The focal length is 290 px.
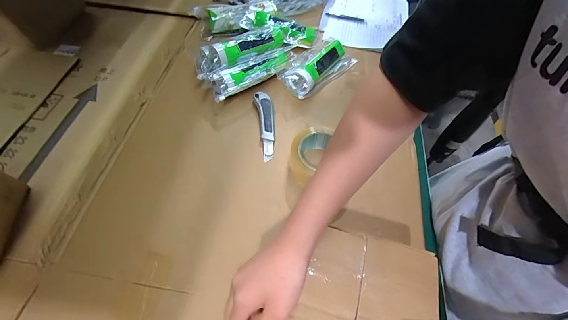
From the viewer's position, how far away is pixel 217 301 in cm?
40.5

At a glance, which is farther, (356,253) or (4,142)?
(4,142)

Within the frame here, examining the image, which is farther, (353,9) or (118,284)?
(353,9)

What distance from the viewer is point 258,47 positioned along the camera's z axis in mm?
627

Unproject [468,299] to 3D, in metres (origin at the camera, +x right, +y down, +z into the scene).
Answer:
(0.261, 0.197, 0.400)

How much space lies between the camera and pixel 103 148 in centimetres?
53.6

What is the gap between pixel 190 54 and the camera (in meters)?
0.70

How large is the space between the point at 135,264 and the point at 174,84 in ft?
1.25

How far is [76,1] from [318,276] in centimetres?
92.6

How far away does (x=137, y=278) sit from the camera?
42.2cm

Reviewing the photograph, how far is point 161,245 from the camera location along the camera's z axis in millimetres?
451

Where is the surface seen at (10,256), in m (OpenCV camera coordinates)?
(-0.416, 0.147, 0.441)

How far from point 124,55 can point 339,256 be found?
65.1cm

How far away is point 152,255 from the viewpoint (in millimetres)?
442

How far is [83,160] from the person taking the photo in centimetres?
51.8

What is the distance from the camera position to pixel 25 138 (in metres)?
0.57

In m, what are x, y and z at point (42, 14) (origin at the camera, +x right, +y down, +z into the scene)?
(-0.646, -0.389, 0.773)

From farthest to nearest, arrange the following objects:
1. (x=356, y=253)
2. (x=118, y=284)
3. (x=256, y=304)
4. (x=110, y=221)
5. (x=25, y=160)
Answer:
(x=25, y=160)
(x=110, y=221)
(x=118, y=284)
(x=356, y=253)
(x=256, y=304)

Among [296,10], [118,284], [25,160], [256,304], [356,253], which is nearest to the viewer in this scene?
[256,304]

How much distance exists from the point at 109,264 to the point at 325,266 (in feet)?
1.08

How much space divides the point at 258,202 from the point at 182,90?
30.9 cm

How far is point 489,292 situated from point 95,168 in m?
0.64

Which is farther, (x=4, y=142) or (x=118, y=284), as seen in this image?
(x=4, y=142)
